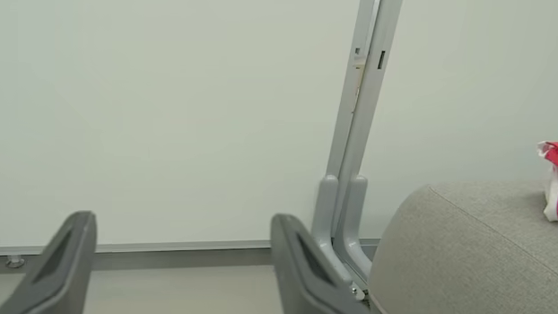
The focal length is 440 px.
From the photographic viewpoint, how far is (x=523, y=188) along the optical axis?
70.8cm

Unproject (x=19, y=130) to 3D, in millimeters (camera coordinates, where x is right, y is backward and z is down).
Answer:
(-471, -740, -55)

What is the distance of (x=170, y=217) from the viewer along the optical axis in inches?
35.75

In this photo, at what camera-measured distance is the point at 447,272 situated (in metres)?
0.649

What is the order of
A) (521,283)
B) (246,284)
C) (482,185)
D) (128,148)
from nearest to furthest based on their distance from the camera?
(521,283)
(482,185)
(128,148)
(246,284)

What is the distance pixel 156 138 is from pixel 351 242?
49.6cm

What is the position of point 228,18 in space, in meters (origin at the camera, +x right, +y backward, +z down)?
(-0.091, -0.815, -0.247)

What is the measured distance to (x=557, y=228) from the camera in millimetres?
609

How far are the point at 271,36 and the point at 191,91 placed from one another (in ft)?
0.577

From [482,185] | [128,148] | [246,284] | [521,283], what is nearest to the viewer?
[521,283]

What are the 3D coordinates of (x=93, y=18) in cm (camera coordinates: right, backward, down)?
(-31.1, -72.9, -24.1)

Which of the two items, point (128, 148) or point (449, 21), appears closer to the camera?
point (128, 148)

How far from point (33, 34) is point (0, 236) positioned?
409 millimetres

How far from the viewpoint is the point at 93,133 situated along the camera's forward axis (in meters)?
0.791

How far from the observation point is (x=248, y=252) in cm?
107.4

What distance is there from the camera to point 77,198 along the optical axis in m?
0.819

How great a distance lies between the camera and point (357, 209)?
3.400 ft

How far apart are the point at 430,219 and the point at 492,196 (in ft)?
0.278

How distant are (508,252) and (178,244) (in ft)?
1.953

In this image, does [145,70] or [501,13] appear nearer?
[145,70]

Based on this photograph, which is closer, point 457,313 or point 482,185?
point 457,313

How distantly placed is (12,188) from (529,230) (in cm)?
82.8

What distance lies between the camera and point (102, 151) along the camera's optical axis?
80.9 cm
